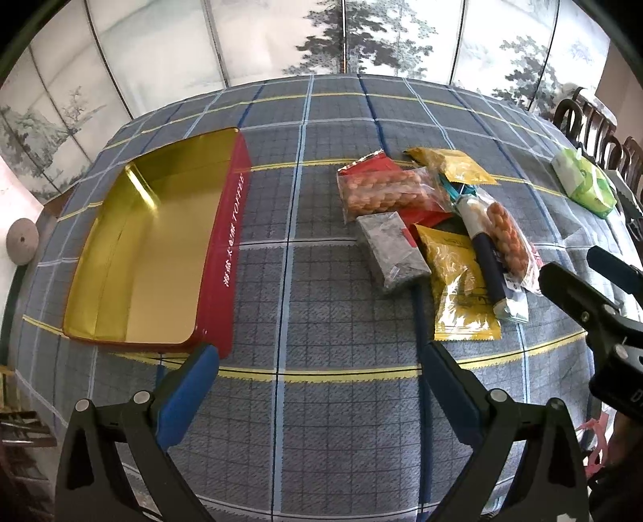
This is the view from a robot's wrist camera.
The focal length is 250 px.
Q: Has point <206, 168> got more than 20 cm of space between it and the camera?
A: yes
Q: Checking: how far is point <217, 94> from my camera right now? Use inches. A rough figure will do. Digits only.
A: 16
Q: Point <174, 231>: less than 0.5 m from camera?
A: yes
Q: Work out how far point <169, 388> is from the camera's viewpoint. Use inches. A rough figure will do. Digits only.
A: 3
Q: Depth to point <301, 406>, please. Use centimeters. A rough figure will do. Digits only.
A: 15
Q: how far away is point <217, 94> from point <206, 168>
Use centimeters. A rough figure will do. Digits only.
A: 32
